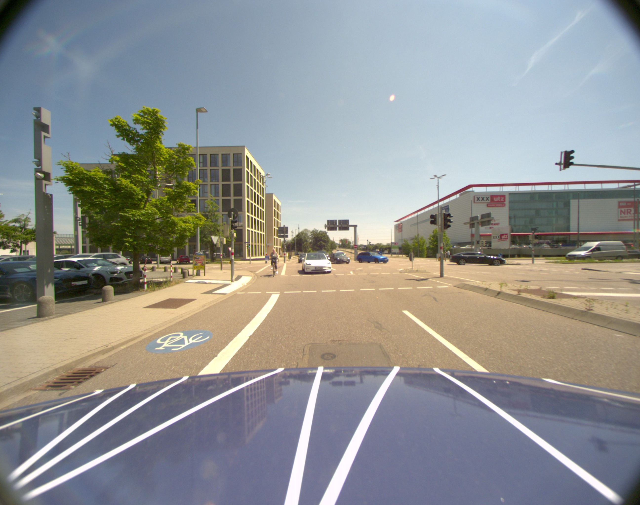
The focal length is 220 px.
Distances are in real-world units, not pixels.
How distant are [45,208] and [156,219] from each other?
2.96 metres

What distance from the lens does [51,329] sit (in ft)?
15.6

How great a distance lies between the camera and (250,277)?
14824 mm

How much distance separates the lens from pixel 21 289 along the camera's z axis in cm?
726

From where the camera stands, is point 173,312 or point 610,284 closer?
point 173,312

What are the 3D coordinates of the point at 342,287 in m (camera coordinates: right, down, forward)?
(0.92, 1.41, 9.83)

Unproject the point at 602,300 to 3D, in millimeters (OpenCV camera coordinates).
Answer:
(8401, 1357, 6705)

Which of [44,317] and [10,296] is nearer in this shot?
[44,317]

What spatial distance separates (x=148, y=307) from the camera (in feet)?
21.9

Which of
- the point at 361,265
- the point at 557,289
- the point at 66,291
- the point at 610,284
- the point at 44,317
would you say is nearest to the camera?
the point at 44,317

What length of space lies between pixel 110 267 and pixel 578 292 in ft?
65.1

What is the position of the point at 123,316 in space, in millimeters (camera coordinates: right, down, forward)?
(-5058, 1564, 5738)

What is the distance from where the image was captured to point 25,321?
17.6ft

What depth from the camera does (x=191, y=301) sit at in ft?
24.6

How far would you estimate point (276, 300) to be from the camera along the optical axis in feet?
24.9

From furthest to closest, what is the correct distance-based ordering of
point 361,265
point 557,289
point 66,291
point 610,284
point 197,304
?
point 361,265 > point 610,284 > point 557,289 > point 66,291 > point 197,304

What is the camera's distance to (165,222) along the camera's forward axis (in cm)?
923

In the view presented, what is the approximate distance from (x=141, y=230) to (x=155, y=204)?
2630 millimetres

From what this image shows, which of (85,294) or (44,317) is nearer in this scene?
(44,317)

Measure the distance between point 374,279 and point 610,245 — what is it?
106 feet

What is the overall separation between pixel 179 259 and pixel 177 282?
3558cm

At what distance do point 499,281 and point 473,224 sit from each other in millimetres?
27908

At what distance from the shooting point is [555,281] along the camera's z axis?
1102 centimetres
